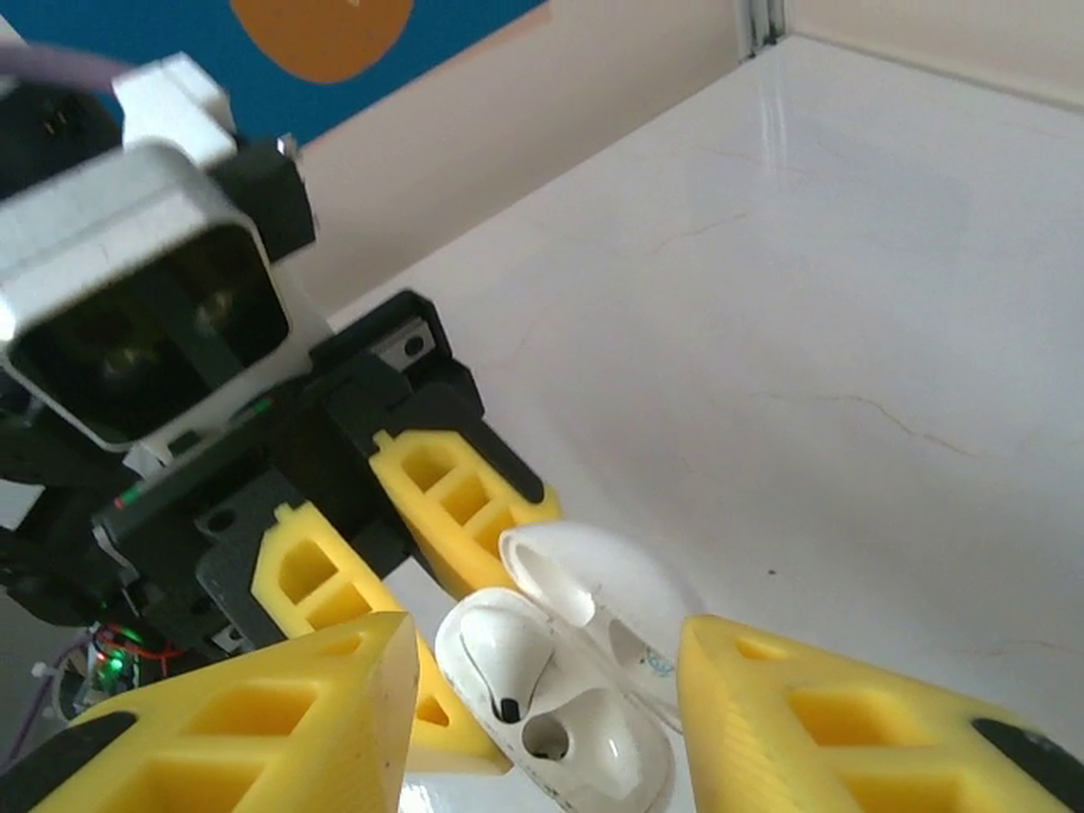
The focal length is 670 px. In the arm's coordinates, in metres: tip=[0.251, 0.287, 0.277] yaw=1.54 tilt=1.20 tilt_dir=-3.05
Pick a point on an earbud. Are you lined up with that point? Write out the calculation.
Earbud: pixel (505, 647)
Spot straight below the gripper: (589, 694)
Gap right in the picture: about -0.013 m
Gap up in the picture: about 0.008 m
Picture right, in the arm's axes = (cos(yaw), sin(yaw)) = (cos(1.54), sin(1.54)) = (0.031, 1.000)
Picture up, in the arm's axes = (-sin(yaw), cos(yaw)) = (-1.000, 0.031)
Move = gap right * picture right + gap up * picture up = -0.013 * (0.031, 1.000) + 0.008 * (-1.000, 0.031) = (-0.008, -0.013) m
Goal = tip + move = (0.251, 0.287) + (-0.008, -0.013) = (0.243, 0.274) m
Length of the move = sqrt((-0.008)^2 + (-0.013)^2) = 0.015 m
Lined up (within 0.02 m)? 0.015 < 0.02, so yes
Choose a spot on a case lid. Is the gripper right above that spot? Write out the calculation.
Case lid: pixel (597, 580)
Spot straight below the gripper: (589, 694)
Gap right in the picture: about 0.005 m
Gap up in the picture: about 0.014 m
Picture right, in the arm's axes = (cos(yaw), sin(yaw)) = (cos(1.54), sin(1.54)) = (0.031, 1.000)
Picture up, in the arm's axes = (-sin(yaw), cos(yaw)) = (-1.000, 0.031)
Move = gap right * picture right + gap up * picture up = 0.005 * (0.031, 1.000) + 0.014 * (-1.000, 0.031) = (-0.014, 0.005) m
Goal = tip + move = (0.251, 0.287) + (-0.014, 0.005) = (0.237, 0.292) m
Length of the move = sqrt((-0.014)^2 + 0.005^2) = 0.015 m
Lined up (within 0.02 m)? 0.015 < 0.02, so yes
